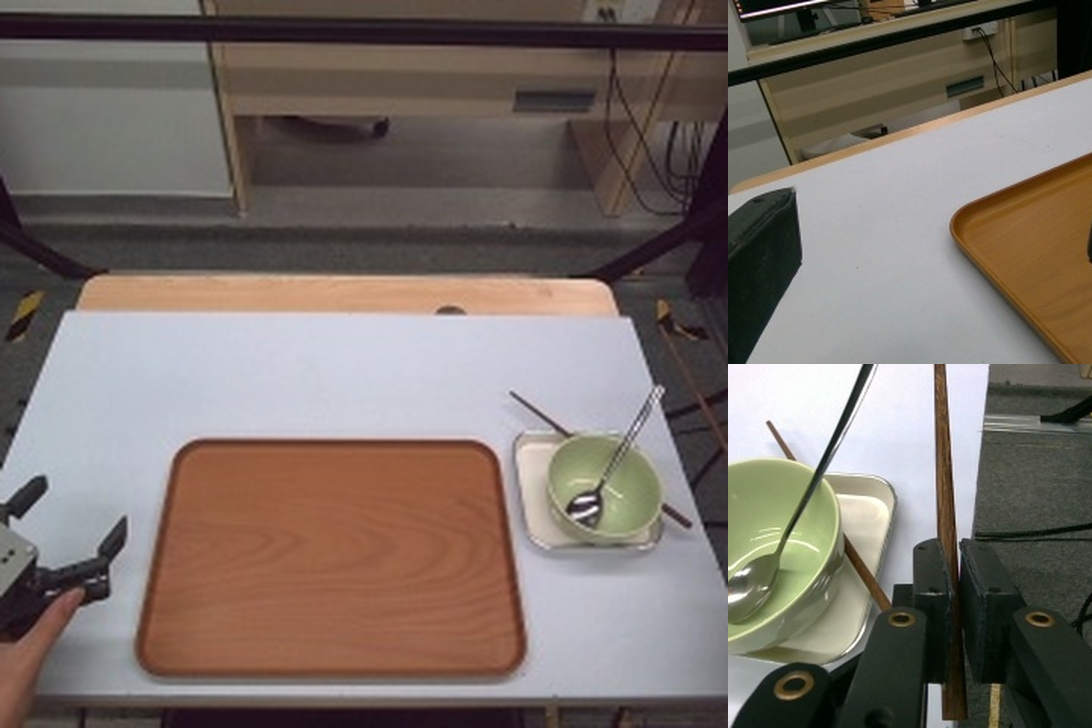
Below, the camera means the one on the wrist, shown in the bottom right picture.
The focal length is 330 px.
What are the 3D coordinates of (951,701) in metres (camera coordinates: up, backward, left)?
(-0.039, -0.083, -0.011)

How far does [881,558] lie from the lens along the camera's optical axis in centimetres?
22.4

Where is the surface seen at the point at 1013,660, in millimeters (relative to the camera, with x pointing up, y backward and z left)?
(-26, -73, -23)

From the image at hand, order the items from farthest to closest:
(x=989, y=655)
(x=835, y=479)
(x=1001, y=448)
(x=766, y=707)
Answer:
(x=1001, y=448), (x=835, y=479), (x=989, y=655), (x=766, y=707)

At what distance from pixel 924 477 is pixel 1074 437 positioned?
108.7 cm

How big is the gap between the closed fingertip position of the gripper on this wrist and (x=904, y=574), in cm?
12.2

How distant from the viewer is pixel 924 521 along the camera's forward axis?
25.6cm

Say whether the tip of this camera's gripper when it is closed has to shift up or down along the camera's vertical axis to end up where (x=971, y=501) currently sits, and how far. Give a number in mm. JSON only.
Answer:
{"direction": "up", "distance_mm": 42}

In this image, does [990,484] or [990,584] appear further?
[990,484]

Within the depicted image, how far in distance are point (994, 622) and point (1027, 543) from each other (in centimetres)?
92.5

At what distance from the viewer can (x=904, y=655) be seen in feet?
0.20

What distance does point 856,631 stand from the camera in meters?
0.21

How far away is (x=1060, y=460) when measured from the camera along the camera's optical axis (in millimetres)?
1096

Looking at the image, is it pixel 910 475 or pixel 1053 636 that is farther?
pixel 910 475

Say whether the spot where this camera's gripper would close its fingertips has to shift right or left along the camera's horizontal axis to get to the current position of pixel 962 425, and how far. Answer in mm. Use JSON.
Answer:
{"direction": "right", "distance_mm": 37}

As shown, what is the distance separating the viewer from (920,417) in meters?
0.32

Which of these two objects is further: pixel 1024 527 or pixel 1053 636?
pixel 1024 527

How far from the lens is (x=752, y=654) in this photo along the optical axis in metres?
0.20

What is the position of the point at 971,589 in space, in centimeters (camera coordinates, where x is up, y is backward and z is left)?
(-1.1, -8.3, -1.6)

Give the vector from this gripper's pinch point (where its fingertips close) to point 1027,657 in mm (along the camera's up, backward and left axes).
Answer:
(-15, 50, -10)

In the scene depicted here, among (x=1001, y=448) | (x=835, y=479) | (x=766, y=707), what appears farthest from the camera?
(x=1001, y=448)

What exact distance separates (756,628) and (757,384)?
343 millimetres

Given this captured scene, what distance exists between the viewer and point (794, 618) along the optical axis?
0.17m

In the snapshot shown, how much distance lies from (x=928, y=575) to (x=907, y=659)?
0.03 m

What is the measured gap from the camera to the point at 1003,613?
0.08 metres

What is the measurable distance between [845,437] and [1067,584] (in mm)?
758

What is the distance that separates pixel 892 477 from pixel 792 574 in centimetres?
11.7
